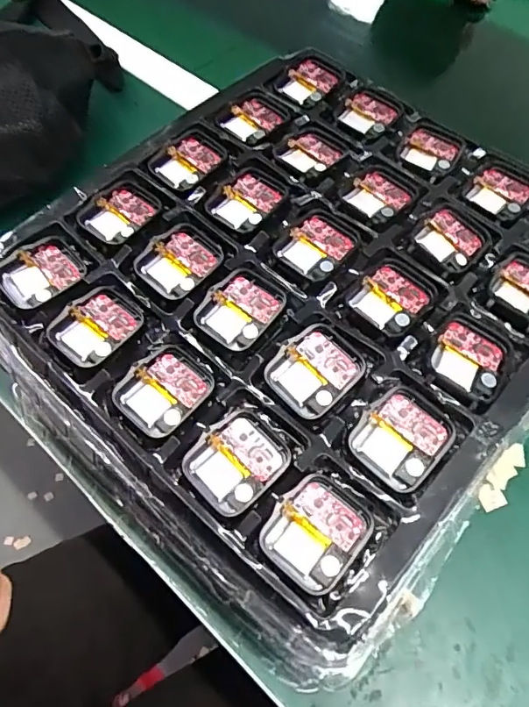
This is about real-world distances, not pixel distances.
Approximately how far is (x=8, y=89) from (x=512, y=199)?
37.3 cm

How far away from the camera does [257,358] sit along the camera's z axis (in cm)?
25.5

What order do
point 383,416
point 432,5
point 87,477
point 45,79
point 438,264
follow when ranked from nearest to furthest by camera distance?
point 383,416, point 438,264, point 87,477, point 45,79, point 432,5

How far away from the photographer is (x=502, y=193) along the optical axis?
31.7 cm

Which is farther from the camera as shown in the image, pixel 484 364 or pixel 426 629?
pixel 426 629

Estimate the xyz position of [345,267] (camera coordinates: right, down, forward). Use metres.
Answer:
(0.044, -0.046, 0.281)

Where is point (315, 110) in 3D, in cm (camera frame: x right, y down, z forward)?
(3.4, -16.0, 34.2)

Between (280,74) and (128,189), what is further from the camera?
(280,74)

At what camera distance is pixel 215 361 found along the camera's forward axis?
26.0 centimetres

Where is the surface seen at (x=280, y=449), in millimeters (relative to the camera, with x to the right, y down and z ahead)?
(7, 44, 237)

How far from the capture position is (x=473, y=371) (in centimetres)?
25.4

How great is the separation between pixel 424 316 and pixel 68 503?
3.104ft

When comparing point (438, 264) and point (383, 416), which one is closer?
point (383, 416)

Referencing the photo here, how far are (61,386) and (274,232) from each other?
5.48 inches

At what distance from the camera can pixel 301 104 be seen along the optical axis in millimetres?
352

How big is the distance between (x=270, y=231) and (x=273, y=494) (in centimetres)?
14.5

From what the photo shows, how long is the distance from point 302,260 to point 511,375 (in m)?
0.121

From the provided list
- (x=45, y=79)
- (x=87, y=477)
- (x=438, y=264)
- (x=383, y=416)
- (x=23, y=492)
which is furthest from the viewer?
(x=23, y=492)

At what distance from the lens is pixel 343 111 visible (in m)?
0.346

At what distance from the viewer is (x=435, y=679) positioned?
0.282 metres

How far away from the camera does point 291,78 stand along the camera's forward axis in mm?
360

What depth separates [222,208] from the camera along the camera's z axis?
0.299 metres

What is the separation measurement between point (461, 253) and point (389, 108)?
12.5 cm
